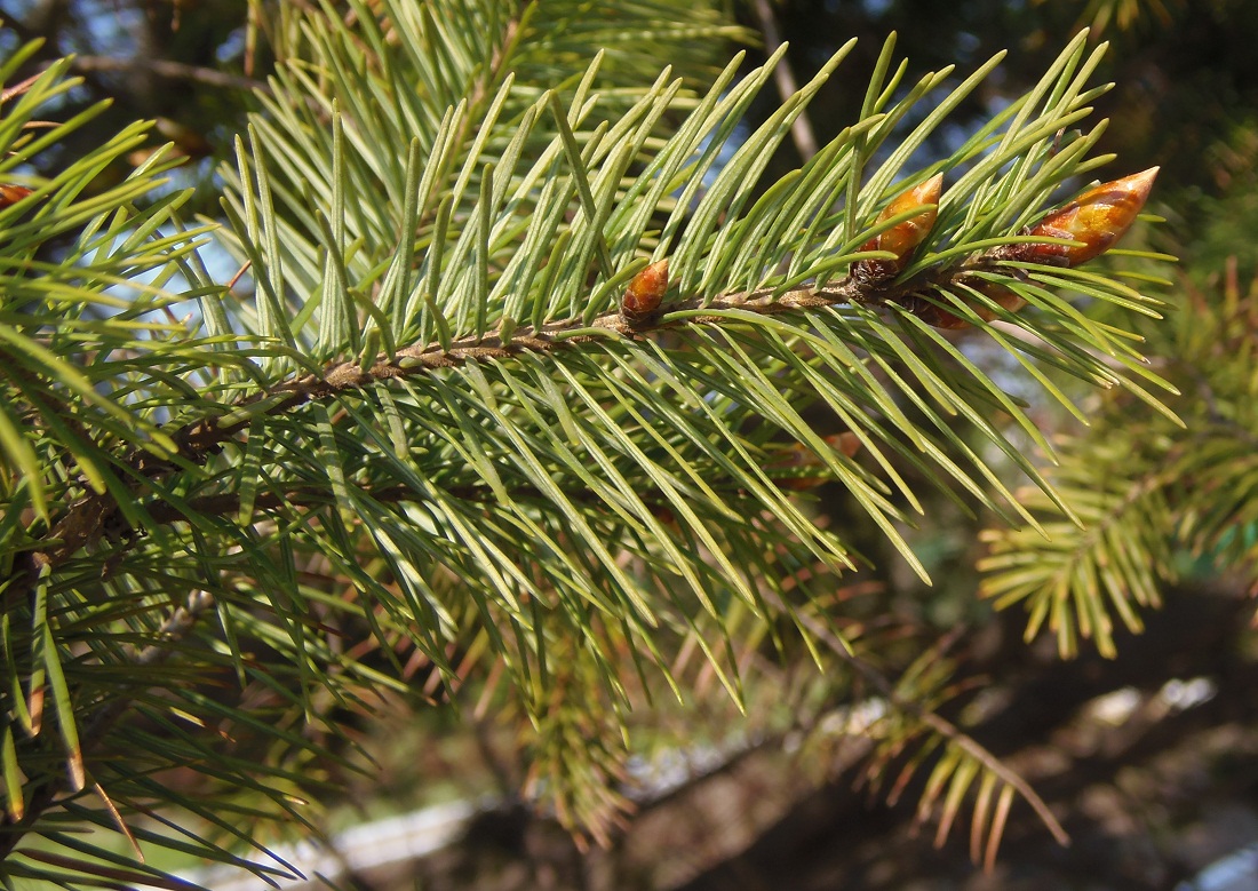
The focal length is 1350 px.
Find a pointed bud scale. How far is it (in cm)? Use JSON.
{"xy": [1090, 222], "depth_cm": 8.5}
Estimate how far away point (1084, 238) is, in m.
0.085
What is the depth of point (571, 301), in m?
0.089
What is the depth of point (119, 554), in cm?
8.8
